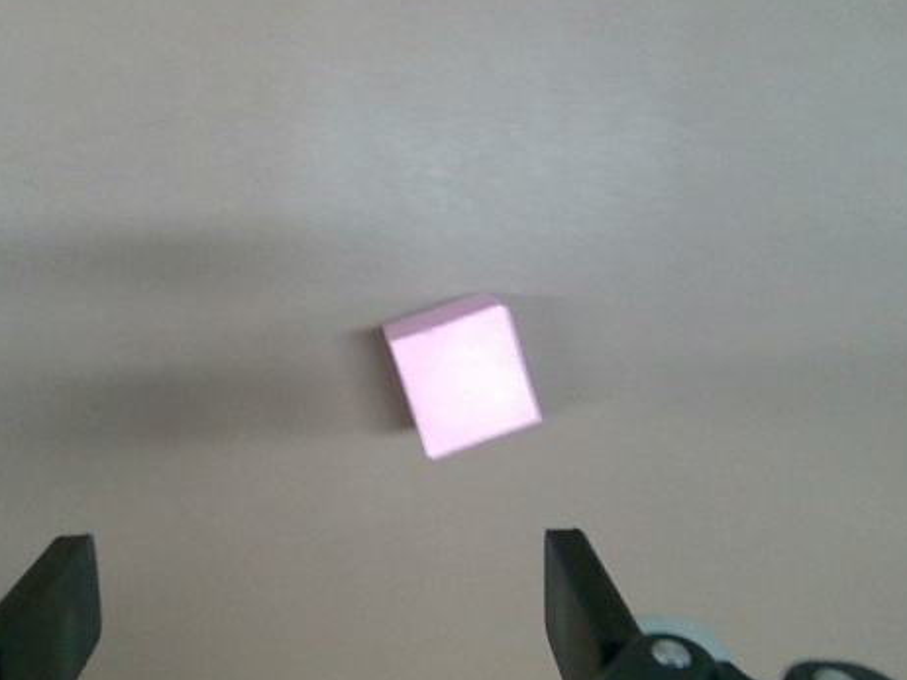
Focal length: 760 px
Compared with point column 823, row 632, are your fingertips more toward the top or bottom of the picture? Top
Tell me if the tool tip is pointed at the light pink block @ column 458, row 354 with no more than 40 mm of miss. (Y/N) N
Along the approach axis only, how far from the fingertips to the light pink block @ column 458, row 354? About 8.6 in
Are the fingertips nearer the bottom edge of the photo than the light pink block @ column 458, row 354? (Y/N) Y
